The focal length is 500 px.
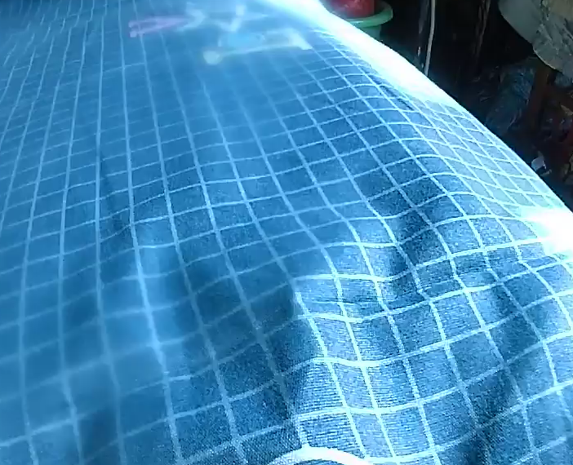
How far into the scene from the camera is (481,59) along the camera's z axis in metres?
1.194

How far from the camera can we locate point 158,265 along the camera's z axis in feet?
0.462

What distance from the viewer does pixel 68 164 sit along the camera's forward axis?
0.604ft

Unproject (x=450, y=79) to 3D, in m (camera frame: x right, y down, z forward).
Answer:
(0.435, -0.426, 1.266)

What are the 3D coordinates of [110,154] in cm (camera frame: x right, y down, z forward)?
(-6.7, -3.3, 18.8)

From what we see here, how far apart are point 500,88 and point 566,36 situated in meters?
0.369

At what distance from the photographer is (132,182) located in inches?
6.80

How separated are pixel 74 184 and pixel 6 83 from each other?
5.86 inches

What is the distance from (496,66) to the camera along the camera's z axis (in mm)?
1215

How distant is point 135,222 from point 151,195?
0.014 m

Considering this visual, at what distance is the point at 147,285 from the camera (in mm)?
135

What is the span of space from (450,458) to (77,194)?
0.477 feet

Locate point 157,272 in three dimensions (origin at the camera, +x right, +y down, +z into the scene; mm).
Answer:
(-36, 11, 138)

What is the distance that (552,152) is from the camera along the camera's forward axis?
1120 millimetres

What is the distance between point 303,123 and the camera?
0.200 m

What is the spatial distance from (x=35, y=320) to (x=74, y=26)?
0.996 feet

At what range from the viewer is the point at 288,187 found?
6.61 inches

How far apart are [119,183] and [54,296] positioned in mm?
54
